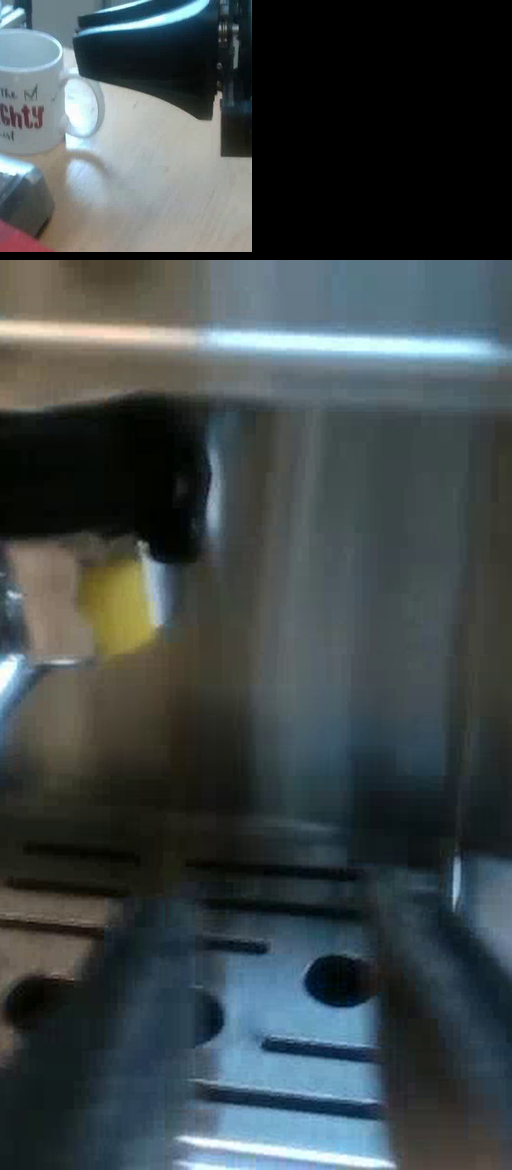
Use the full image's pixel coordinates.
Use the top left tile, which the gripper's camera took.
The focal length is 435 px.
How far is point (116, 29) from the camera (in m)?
0.193
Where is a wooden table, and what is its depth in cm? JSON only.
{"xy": [167, 224], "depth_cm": 40.4}
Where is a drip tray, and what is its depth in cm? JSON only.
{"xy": [17, 190], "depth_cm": 33.3}
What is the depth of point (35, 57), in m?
0.450
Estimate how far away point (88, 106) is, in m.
0.530
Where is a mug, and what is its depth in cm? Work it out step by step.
Location: (19, 89)
Opposite edges: (29, 30), (51, 148)
Size in the image = sqrt((51 - 29)**2 + (148 - 30)**2) = 120 px
Physical size ~ 11.9 cm
Depth = focal length * physical size / size in the image = 435 * 11.9 / 120 = 43.1 cm
